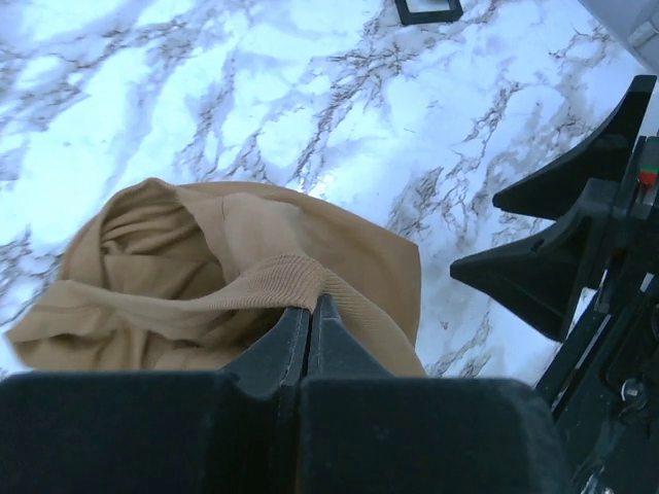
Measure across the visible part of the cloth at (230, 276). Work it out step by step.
True span ~ 27.9 cm
Opposite edges: (59, 274), (419, 279)
Span in pixels = sqrt((419 - 59)**2 + (279 - 274)**2) = 360 px
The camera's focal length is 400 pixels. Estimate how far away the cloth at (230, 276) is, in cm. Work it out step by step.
Distance = focal length * true span / span in pixels = 400 * 27.9 / 360 = 31.0 cm
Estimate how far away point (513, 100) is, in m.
0.432
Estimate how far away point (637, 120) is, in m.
0.219
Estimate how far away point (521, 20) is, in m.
0.453
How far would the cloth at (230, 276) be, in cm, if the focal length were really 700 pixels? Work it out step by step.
Distance = focal length * true span / span in pixels = 700 * 27.9 / 360 = 54.2 cm
